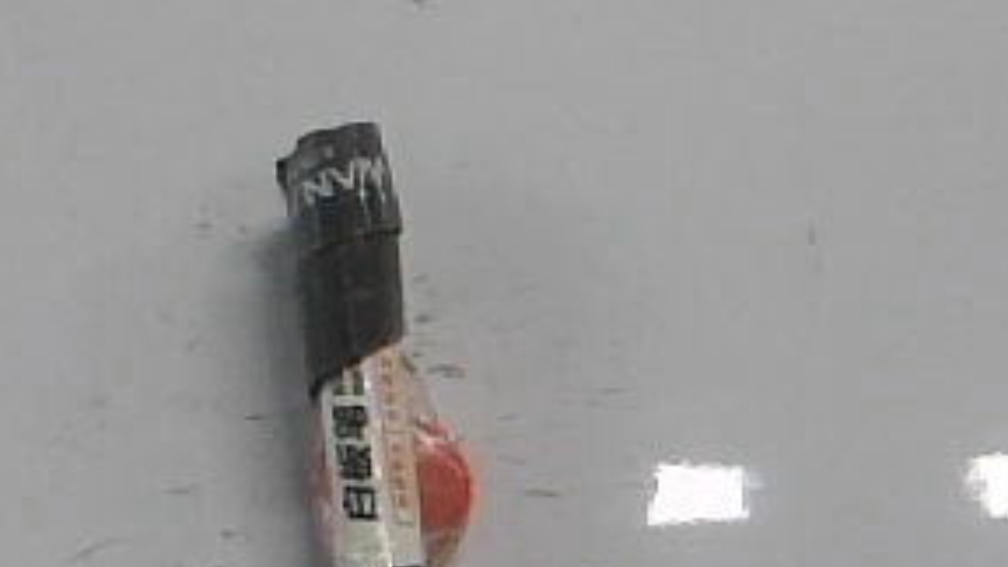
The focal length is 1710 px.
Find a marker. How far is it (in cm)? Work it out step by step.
Location: (334, 180)
Opposite edges: (323, 448), (413, 436)
Span in pixels = sqrt((413 - 323)**2 + (448 - 436)**2) = 91 px
True span ~ 1.6 cm
Depth = focal length * true span / span in pixels = 1710 * 1.6 / 91 = 30.1 cm
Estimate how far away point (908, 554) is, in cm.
32.5
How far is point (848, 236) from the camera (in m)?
0.332
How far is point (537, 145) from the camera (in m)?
0.336
